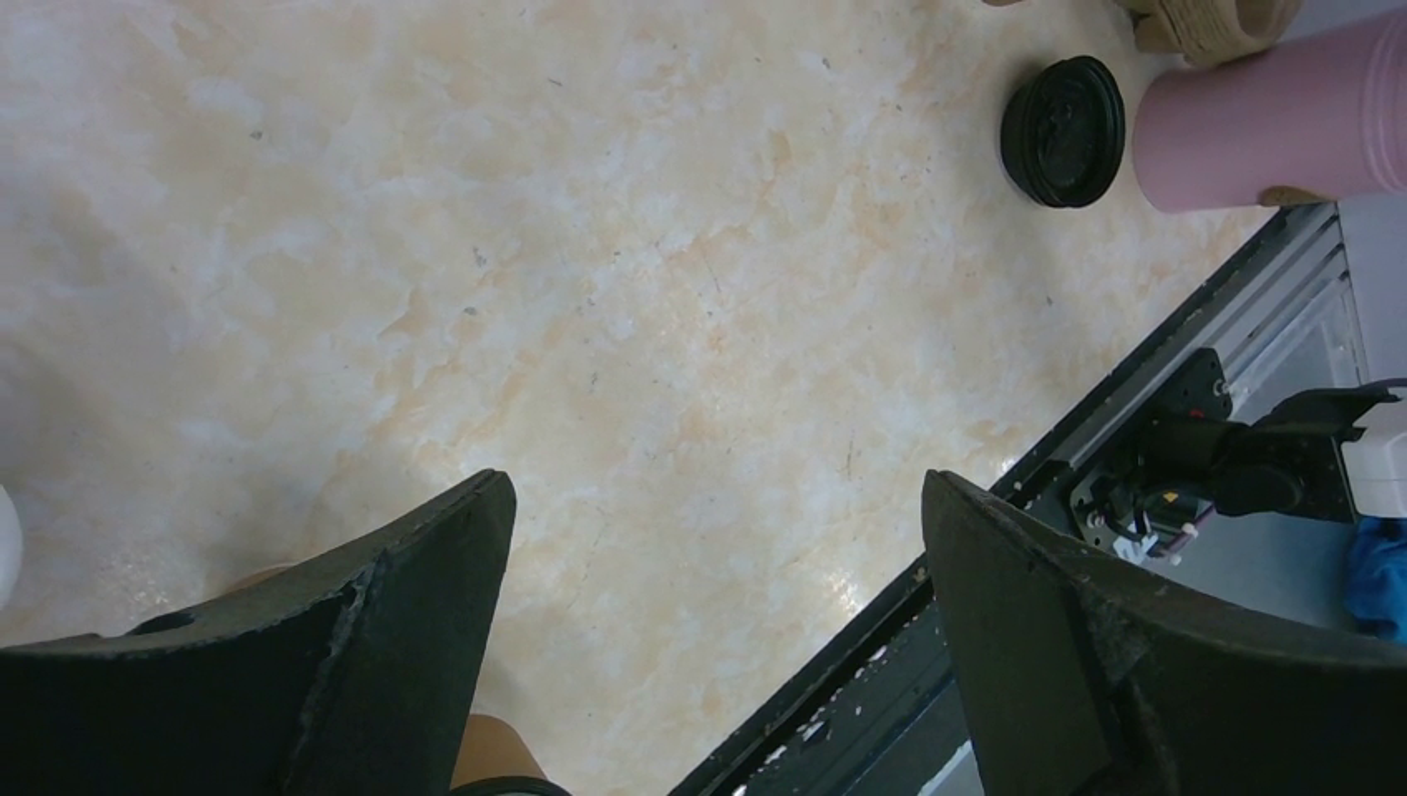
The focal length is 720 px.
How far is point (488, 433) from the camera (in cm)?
34.9
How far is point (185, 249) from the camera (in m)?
0.29
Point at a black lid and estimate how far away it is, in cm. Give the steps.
Pixel: (1062, 123)
Edge pixels: (1062, 62), (1062, 206)
Apparent size = 206 - 62 = 144 px
Actual size ≈ 8.9 cm
Depth = focal length · actual size / apparent size = 720 · 8.9 / 144 = 44.5 cm
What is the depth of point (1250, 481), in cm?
46.7
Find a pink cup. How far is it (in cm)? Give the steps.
Pixel: (1273, 128)
Edge pixels: (1267, 53), (1281, 203)
Apparent size = √((1281 - 1267)² + (203 - 53)²) = 151 px
Actual size ≈ 9.7 cm
Depth = focal length · actual size / apparent size = 720 · 9.7 / 151 = 46.3 cm
